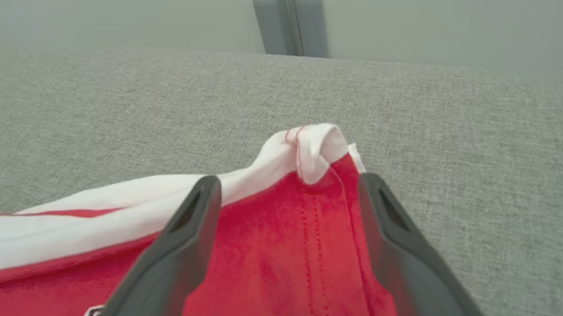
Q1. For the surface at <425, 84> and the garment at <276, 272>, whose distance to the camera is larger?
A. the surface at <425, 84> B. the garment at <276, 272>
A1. A

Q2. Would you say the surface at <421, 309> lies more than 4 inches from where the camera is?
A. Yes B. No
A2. B

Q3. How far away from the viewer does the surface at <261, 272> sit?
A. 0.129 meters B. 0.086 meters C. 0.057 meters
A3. A

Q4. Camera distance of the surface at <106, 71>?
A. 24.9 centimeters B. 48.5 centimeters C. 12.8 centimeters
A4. A

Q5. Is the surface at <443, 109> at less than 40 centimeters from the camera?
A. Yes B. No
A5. A

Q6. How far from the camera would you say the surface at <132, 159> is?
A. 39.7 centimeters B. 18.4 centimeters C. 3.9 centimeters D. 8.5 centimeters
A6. B

